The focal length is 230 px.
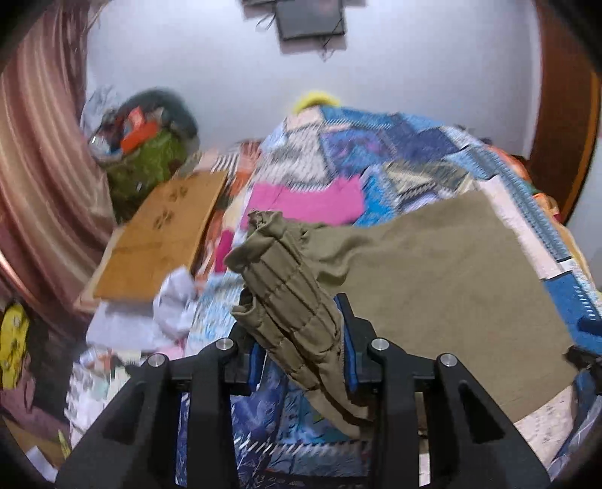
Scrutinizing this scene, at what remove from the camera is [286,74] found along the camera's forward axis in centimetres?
118.8

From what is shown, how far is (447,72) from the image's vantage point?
1.073 m

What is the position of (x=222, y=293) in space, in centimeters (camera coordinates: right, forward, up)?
(-11.6, 31.7, -7.6)

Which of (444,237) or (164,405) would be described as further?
(444,237)

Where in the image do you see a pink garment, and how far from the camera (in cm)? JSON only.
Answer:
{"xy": [312, 199], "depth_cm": 50.3}

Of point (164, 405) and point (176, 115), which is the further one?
point (176, 115)

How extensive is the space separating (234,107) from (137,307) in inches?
54.42

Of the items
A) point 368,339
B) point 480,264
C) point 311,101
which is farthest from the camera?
point 311,101

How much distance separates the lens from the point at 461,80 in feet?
3.588

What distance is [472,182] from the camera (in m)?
0.414

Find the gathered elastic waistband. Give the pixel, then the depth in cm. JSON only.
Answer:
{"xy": [286, 293], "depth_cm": 7.9}

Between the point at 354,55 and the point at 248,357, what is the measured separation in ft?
5.340

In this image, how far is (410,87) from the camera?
47.69 inches

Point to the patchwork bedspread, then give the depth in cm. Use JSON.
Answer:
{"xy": [395, 151], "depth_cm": 59.9}

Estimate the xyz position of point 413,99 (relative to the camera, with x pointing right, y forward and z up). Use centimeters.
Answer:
(78.6, 127.5, 101.1)

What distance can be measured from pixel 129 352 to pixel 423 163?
2.597 ft

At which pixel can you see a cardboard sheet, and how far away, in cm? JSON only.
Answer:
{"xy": [162, 241], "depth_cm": 51.1}

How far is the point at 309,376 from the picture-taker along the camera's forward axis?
8.5 cm

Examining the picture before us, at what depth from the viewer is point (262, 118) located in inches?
55.07

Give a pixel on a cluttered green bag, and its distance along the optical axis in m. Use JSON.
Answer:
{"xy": [151, 158], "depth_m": 1.097}

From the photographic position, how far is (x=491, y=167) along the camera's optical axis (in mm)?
428

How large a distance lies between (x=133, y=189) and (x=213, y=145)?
0.664 m
